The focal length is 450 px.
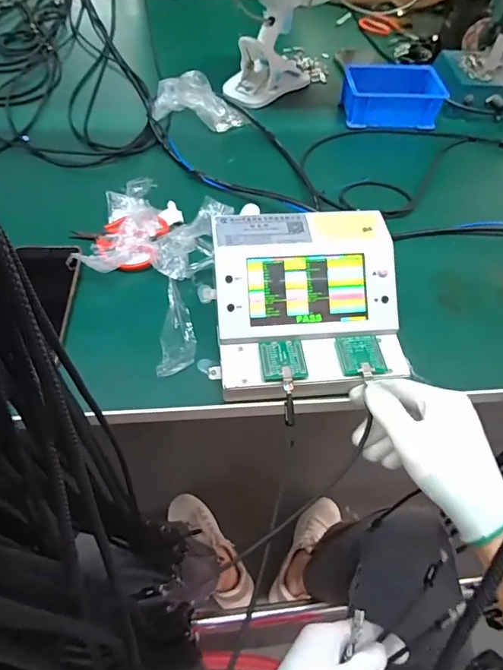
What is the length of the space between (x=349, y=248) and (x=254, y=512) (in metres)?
0.881

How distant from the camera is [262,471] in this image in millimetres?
1171

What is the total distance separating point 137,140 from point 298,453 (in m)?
0.872

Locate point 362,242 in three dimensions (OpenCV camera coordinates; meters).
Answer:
(0.106, -0.088, 0.430)

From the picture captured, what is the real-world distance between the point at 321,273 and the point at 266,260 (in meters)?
0.054

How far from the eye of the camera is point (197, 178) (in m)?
0.590

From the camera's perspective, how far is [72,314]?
449 mm

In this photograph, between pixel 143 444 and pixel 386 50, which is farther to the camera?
pixel 143 444

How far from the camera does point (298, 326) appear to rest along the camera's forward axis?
0.422 meters

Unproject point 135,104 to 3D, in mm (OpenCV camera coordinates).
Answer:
(-182, -362, 712)

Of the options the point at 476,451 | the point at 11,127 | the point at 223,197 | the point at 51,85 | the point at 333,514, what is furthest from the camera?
the point at 333,514

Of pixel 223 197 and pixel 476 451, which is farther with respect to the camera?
pixel 223 197

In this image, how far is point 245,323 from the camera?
1.356 feet

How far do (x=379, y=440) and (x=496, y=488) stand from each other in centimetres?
9.3

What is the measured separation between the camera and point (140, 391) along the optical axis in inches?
15.65

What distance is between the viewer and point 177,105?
0.664 metres

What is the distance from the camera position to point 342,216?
44.7cm

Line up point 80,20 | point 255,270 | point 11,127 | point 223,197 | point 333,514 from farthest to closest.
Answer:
point 333,514, point 80,20, point 11,127, point 223,197, point 255,270

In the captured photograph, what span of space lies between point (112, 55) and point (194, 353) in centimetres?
64.1

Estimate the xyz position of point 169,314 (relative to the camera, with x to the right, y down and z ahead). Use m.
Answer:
(-0.084, -0.020, 0.460)

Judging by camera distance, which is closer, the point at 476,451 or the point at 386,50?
the point at 476,451

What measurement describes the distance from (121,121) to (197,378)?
0.467 m

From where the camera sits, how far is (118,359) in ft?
1.355
